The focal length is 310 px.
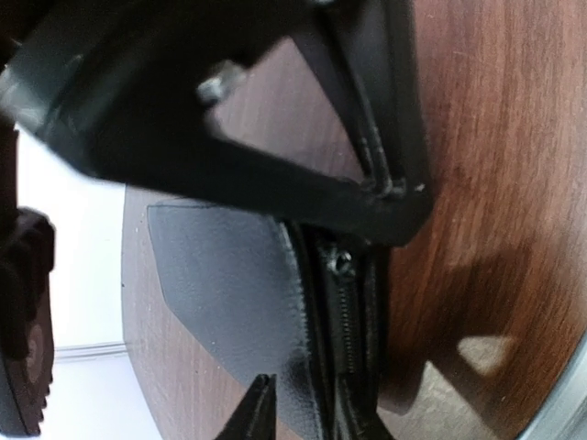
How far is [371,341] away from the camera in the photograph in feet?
0.290

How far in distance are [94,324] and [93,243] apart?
0.226m

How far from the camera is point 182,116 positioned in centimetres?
3.3

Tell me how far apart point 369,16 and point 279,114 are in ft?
0.426

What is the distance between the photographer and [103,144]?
28 mm

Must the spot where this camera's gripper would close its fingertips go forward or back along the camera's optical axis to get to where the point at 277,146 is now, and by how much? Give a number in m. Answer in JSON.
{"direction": "forward", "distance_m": 0.079}

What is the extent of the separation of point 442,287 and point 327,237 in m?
0.051

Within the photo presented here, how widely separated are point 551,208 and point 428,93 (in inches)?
2.41

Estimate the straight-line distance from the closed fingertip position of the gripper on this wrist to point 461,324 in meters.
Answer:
0.058

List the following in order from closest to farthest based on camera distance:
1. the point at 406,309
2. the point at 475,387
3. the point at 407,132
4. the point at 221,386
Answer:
the point at 407,132 < the point at 475,387 < the point at 406,309 < the point at 221,386

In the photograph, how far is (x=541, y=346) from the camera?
0.235 feet

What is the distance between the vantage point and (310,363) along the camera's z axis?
85mm

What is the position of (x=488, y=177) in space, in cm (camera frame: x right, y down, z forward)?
(6.1, -1.7, 8.8)

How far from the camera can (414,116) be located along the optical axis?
0.060 metres

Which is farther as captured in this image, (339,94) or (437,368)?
(437,368)

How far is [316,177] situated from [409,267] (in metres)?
0.072

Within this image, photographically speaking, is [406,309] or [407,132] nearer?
[407,132]

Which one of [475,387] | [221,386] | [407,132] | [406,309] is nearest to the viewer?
[407,132]

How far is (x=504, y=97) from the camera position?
8.1cm

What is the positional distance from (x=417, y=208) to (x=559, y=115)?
5.8 cm

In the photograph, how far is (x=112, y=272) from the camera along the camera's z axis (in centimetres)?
64.6

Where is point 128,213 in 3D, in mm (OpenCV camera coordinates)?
(-334, -31, 535)

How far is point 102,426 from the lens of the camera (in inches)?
18.29

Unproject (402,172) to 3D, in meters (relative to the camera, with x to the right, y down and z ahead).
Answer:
(0.023, -0.013, 0.068)

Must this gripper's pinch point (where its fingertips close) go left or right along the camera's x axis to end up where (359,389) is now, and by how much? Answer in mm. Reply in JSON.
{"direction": "right", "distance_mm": 17}

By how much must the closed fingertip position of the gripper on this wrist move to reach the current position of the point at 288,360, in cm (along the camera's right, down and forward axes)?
(-0.5, -1.0, 0.1)

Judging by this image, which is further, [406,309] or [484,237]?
[406,309]
